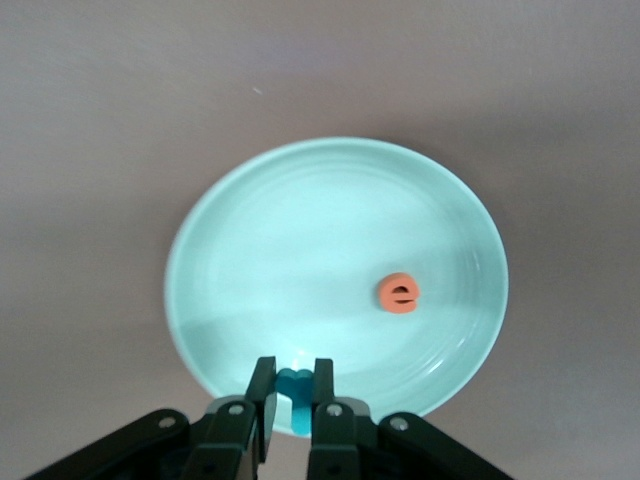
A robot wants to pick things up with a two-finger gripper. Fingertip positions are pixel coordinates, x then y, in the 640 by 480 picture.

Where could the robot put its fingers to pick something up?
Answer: [[364, 305], [433, 276]]

